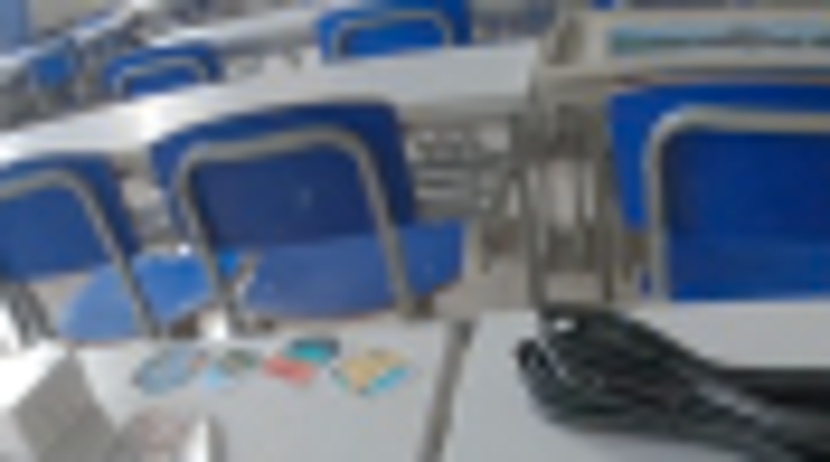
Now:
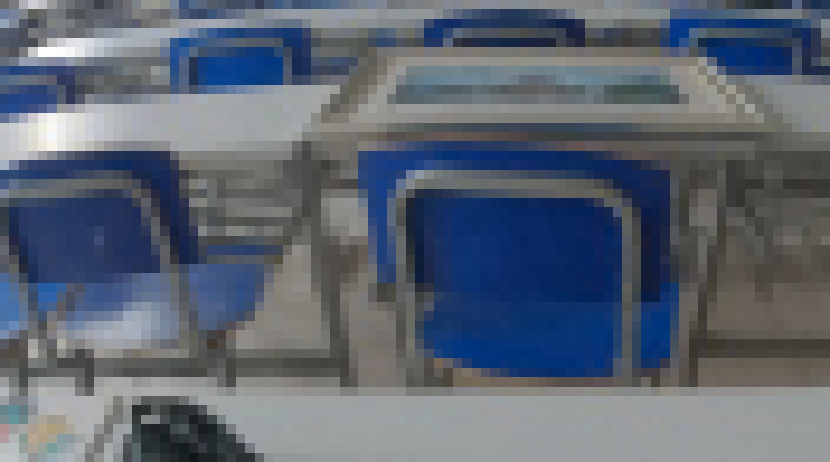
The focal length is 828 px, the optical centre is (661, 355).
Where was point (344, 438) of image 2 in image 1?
[755, 343]
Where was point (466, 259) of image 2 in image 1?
[724, 199]
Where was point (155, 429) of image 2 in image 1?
[569, 334]
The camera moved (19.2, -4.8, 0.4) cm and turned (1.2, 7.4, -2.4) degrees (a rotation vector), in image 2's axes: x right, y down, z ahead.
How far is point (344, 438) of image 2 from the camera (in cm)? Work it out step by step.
Same point in image 1: (755, 343)
Lens distortion: too large to triangulate
Depth: about 49.1 cm
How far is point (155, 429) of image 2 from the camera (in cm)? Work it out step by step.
Same point in image 1: (569, 334)
Lens distortion: too large to triangulate
Depth: about 41.2 cm
